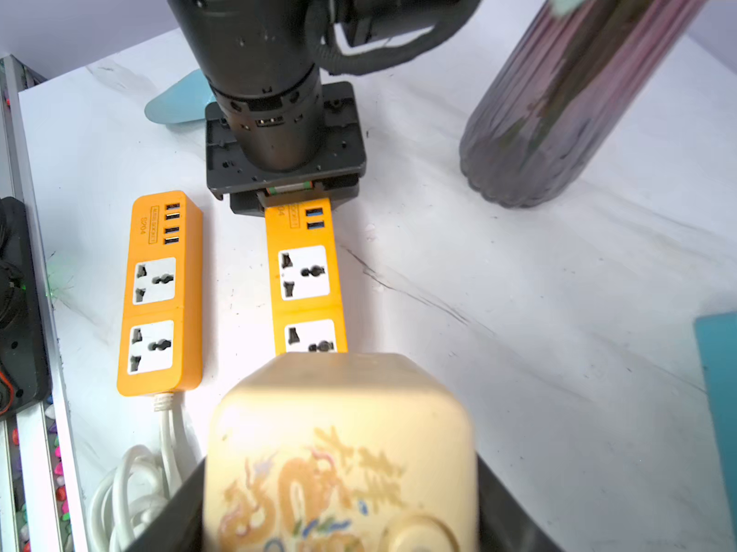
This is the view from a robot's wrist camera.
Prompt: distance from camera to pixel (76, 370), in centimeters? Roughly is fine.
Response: 24 centimeters.

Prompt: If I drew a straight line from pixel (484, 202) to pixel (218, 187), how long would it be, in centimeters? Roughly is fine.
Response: 23 centimeters.

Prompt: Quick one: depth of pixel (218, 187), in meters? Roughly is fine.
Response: 0.19 meters.

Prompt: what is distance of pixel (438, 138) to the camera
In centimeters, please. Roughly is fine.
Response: 33 centimeters.

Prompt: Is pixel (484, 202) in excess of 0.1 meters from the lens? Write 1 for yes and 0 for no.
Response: 1

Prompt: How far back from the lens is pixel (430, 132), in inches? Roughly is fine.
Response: 13 inches.

